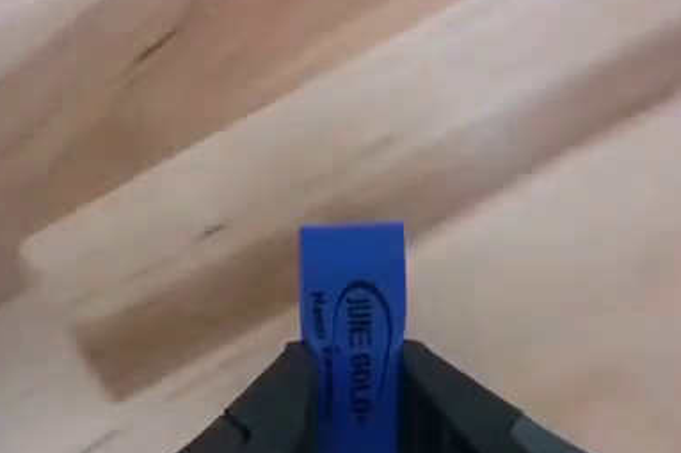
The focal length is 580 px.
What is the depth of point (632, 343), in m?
0.14
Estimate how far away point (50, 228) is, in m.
0.13
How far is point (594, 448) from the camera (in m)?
0.14
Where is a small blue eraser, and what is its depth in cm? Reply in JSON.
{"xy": [352, 309], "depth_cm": 9.7}
